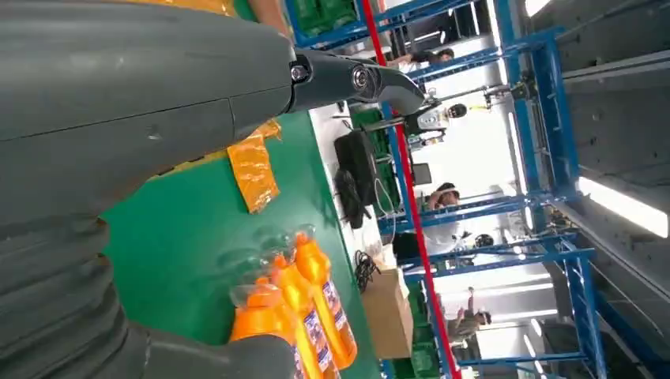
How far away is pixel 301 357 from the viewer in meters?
0.53
